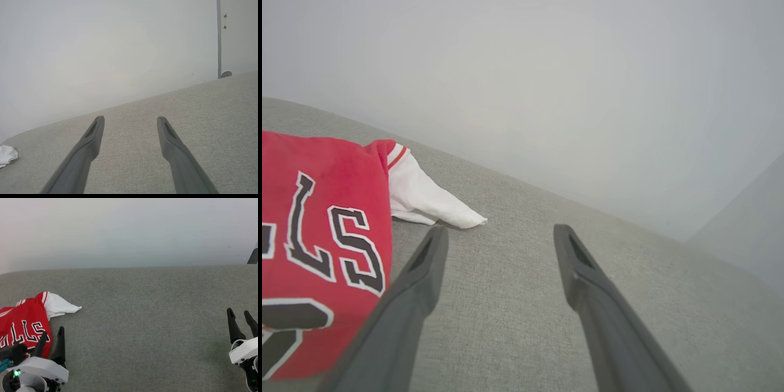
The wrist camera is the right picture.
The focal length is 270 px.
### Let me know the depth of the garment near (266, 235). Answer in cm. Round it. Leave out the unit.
12

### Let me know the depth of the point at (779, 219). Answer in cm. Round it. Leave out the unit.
84

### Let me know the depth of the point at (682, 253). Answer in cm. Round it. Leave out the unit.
48

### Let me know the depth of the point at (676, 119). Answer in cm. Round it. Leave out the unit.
59

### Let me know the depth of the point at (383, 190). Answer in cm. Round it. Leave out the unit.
21

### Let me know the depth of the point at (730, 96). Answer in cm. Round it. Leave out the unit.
57

